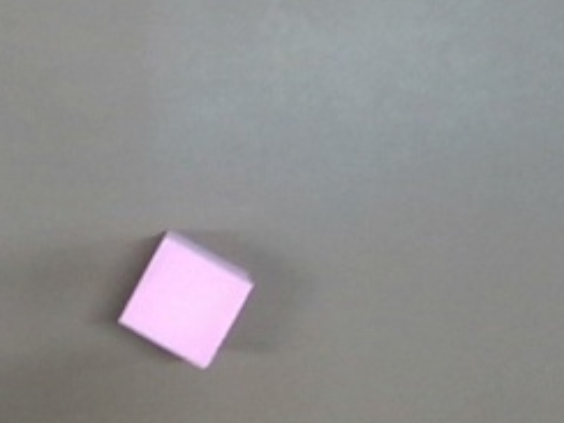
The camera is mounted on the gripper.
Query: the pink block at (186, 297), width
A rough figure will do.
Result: Approximately 6 centimetres.
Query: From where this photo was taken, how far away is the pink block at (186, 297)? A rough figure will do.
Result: Depth: 55 centimetres.
